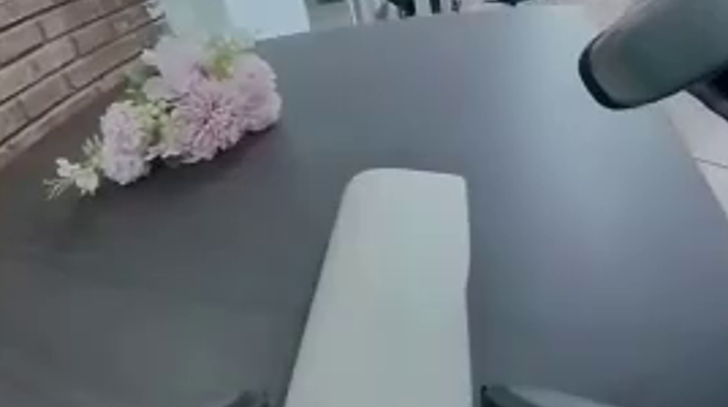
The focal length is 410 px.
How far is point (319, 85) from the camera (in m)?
0.426
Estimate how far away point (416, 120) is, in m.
0.319
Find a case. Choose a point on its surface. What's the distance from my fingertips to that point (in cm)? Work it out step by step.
Where the fingertips would meet: at (404, 384), depth: about 11.0 cm
Case: at (389, 318), depth: about 13.9 cm
Ahead = object depth - fingertip depth = 13.9 - 11.0 = 2.9 cm
Right of the fingertips: about -0.3 cm
Down from the fingertips: about -1.1 cm
Distance = sqrt(ahead^2 + right^2 + down^2) = sqrt(2.9^2 + (-0.3)^2 + (-1.1)^2) = 3.1 cm
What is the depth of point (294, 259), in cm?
21.8
